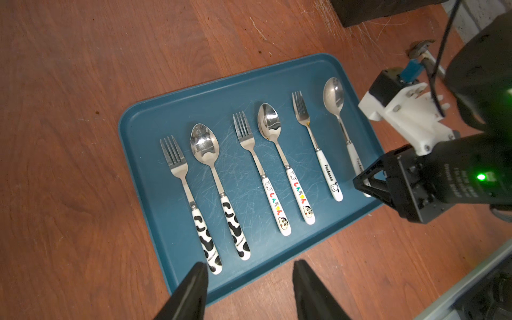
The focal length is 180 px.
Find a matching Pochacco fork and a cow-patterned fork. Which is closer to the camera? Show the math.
Matching Pochacco fork: pixel (299, 104), depth: about 29.8 cm
Cow-patterned fork: pixel (173, 154), depth: about 25.0 cm
Comparison: 25.0 < 29.8
Closer to the camera: cow-patterned fork
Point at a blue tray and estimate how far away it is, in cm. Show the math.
Location: (168, 115)
Edges: (143, 213), (377, 138)
Size in the image = sqrt((377 - 143)^2 + (213 - 138)^2) = 246 px
Actual size: about 37.7 cm
Depth = focal length * actual size / size in the image = 180 * 37.7 / 246 = 27.6 cm
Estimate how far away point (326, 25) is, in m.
0.35
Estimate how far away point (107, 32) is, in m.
0.27
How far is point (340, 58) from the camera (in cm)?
34.3
